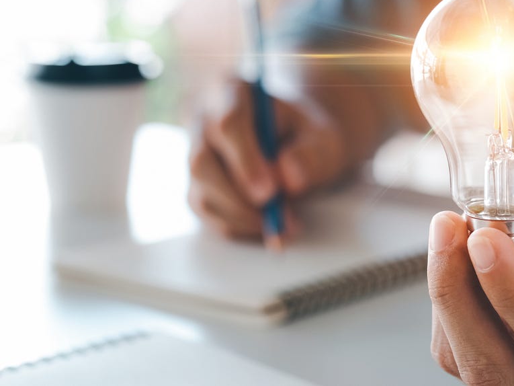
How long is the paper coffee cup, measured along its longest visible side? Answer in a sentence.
At full length, the paper coffee cup measures close to 97 millimeters.
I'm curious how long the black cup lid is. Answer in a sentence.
The longest visible dimension of the black cup lid is 79 millimeters.
